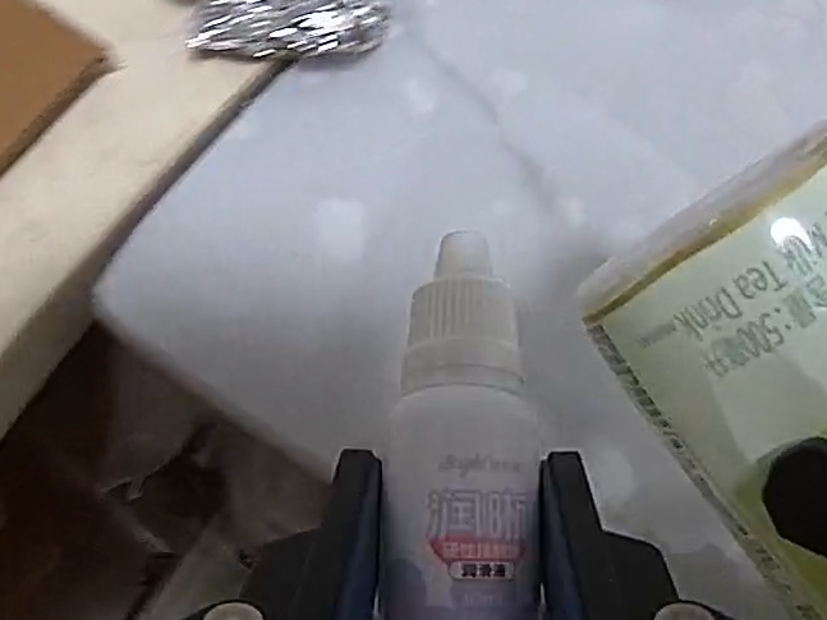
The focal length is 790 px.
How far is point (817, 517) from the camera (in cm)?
10.8
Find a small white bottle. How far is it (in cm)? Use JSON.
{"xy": [459, 574], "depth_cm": 10.7}
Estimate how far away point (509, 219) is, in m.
0.255
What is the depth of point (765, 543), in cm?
12.6
